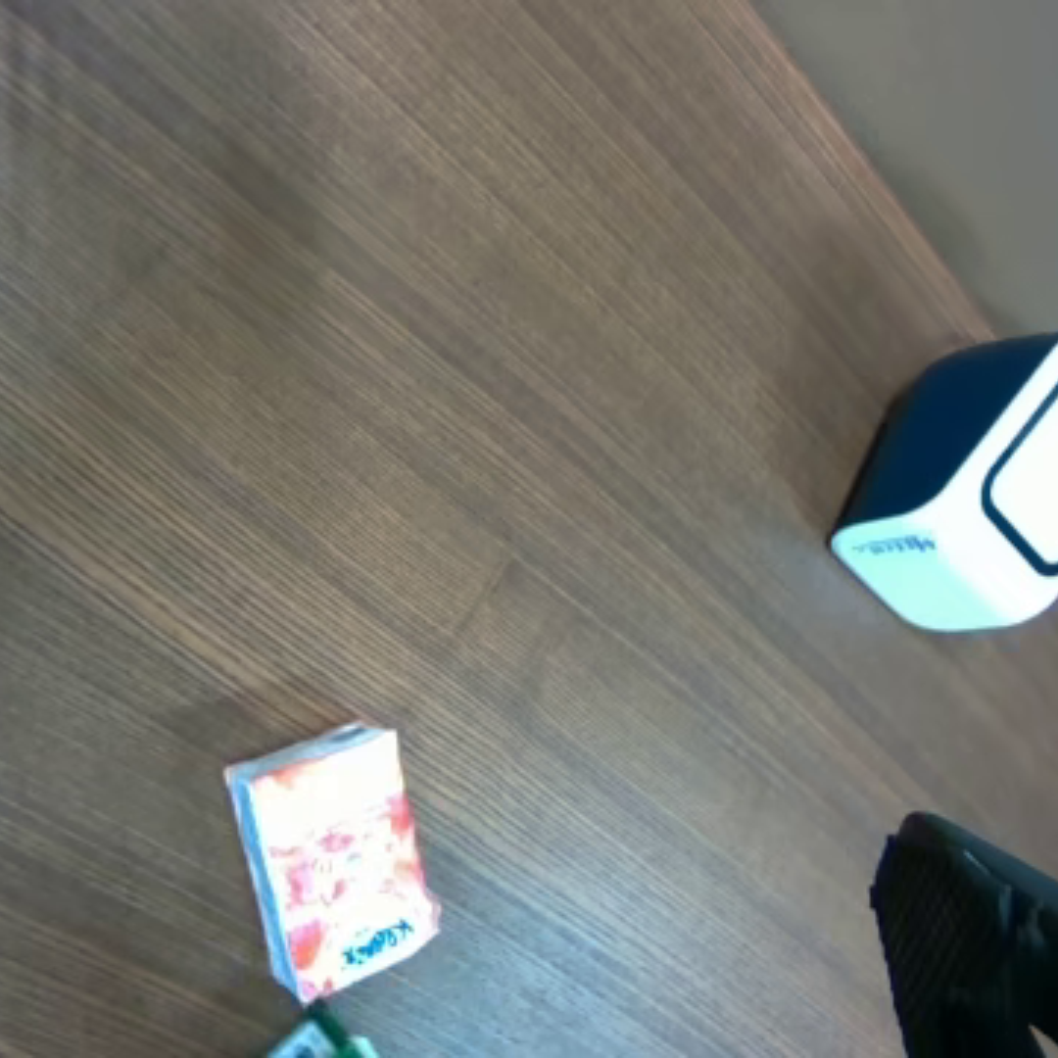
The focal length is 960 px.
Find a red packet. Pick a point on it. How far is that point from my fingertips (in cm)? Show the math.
Where the fingertips would meet: at (402, 869), depth: about 9.5 cm
Red packet: at (321, 803), depth: about 29.3 cm
Ahead = object depth - fingertip depth = 29.3 - 9.5 = 19.8 cm
Right of the fingertips: about -2.7 cm
Down from the fingertips: about 5.0 cm
Straight-line distance = sqrt(ahead^2 + right^2 + down^2) = sqrt(19.8^2 + (-2.7)^2 + 5.0^2) = 20.6 cm
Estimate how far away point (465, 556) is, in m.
0.353
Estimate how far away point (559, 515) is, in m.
0.373
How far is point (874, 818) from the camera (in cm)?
44.9
